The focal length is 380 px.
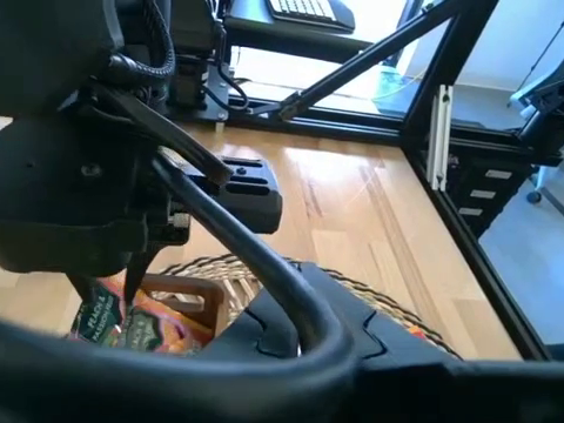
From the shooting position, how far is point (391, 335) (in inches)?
2.62

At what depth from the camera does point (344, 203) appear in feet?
1.61

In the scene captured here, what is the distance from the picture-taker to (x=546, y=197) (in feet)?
7.02

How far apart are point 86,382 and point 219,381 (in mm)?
12

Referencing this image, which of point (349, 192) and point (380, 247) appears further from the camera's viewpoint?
point (349, 192)

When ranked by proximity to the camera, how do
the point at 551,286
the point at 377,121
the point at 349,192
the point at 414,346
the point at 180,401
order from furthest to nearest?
the point at 551,286, the point at 377,121, the point at 349,192, the point at 414,346, the point at 180,401

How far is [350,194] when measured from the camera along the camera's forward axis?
51.0cm

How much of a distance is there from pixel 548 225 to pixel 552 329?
0.71 meters

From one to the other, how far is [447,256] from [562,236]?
1.81 metres

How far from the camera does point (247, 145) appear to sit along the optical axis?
0.54m

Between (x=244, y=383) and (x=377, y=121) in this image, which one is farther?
(x=377, y=121)

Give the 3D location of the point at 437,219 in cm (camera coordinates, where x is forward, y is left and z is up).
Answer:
(51.2, -20.2, -1.0)

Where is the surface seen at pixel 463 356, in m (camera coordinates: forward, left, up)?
(0.358, -0.165, -0.133)

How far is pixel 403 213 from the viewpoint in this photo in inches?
19.86

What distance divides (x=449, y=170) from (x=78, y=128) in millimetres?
632

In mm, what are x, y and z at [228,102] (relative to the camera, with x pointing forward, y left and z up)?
(577, 82, 166)

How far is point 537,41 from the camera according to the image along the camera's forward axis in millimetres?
2737

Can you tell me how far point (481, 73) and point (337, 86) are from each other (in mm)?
2844

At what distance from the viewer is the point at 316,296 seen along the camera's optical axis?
0.260ft

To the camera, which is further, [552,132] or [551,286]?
[551,286]

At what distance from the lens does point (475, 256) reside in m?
0.46

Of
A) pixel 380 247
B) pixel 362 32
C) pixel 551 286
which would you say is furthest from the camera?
pixel 551 286

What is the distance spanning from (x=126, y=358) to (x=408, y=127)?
2.038ft
